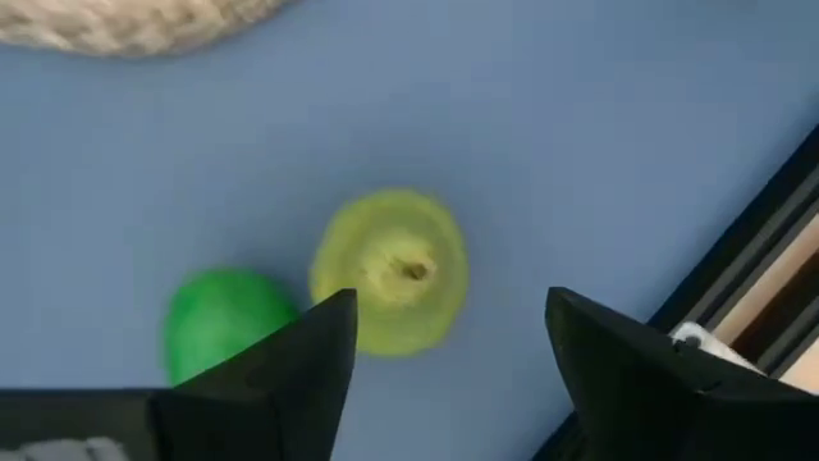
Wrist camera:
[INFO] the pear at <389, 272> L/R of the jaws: left
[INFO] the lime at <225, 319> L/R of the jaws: left
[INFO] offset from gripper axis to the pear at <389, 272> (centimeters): left 2.2, down 3.9
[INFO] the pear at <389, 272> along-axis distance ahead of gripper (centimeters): 9.9
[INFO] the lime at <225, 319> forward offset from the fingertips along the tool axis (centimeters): 5.9
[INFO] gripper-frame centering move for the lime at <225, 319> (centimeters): left 9.2, down 4.3
